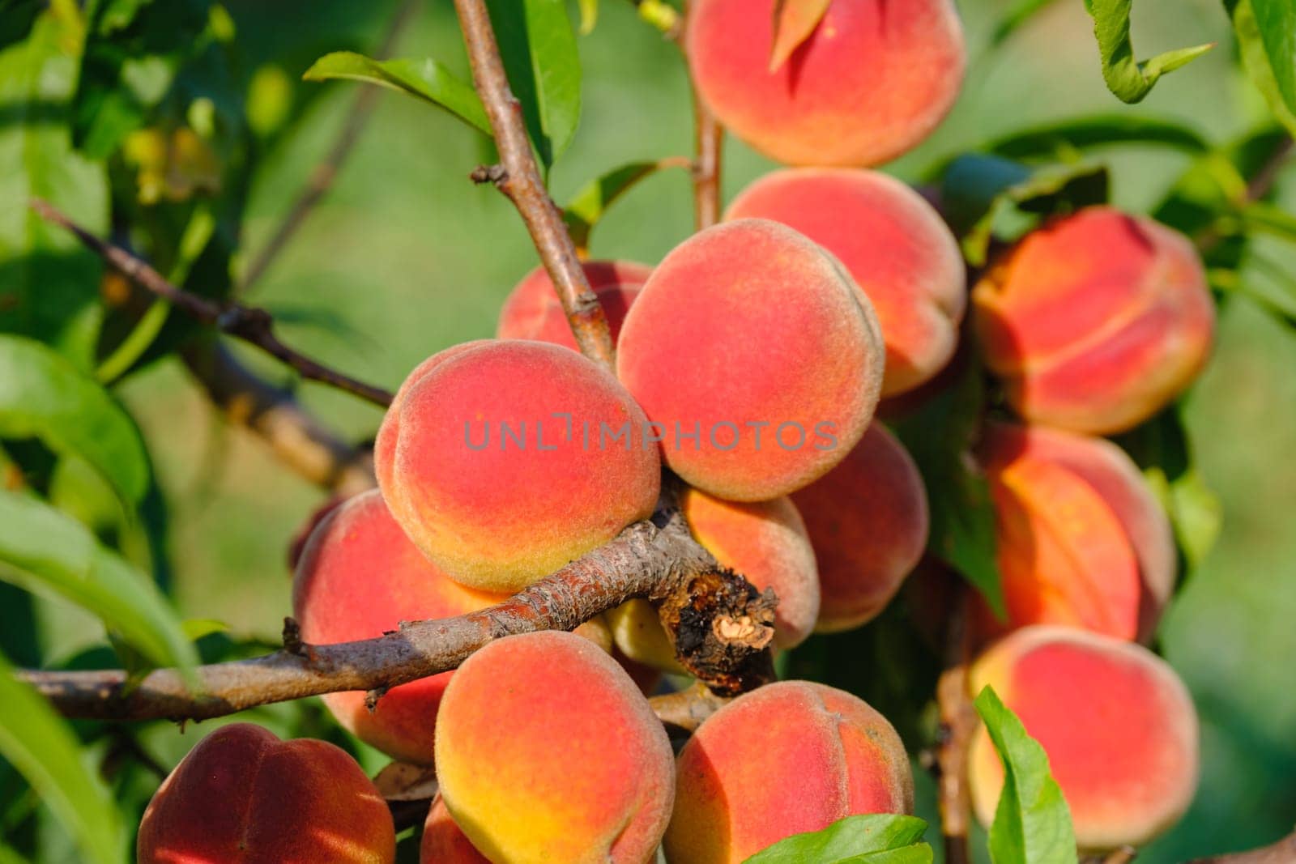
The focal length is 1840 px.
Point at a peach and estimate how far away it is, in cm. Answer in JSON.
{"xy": [515, 461], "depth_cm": 41.0}
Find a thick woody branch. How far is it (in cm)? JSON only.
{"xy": [451, 641], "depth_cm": 38.7}
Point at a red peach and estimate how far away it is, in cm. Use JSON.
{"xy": [876, 257], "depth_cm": 50.7}
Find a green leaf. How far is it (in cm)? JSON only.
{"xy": [957, 481], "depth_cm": 55.1}
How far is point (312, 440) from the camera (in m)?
0.682
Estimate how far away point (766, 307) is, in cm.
43.1
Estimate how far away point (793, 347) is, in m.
0.429
